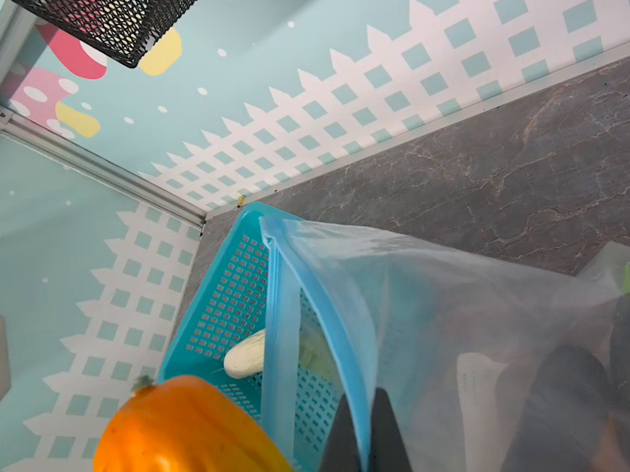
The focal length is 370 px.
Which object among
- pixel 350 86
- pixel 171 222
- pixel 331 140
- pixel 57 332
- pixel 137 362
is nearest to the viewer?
pixel 350 86

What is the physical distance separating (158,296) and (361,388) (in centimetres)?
86.4

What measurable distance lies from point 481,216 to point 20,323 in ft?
2.478

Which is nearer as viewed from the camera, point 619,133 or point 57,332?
point 619,133

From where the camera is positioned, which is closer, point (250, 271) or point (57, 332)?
point (250, 271)

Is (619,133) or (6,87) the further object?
(6,87)

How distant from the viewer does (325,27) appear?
446 mm

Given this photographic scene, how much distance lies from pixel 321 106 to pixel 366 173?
117 mm

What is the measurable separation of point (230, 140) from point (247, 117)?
0.079m

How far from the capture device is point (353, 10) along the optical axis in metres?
0.418

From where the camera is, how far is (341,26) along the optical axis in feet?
1.445

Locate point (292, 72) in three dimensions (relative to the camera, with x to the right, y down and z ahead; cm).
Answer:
(-3.0, -21.8, 51.6)

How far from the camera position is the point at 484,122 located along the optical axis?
444mm

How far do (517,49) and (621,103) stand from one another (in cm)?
13.5

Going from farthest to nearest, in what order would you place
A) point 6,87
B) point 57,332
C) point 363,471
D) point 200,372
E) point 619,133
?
point 57,332 → point 6,87 → point 200,372 → point 619,133 → point 363,471

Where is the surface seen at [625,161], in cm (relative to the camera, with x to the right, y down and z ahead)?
(29.9, -6.7, 31.5)

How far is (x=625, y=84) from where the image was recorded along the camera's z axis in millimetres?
336

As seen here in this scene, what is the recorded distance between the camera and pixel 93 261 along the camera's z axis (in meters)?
0.796

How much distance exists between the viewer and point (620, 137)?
12.77 inches

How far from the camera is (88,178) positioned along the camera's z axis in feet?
2.665

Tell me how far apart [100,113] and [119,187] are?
18.4cm

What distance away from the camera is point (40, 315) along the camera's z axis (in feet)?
2.386

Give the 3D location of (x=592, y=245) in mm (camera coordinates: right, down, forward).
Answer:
(257, 9, 313)
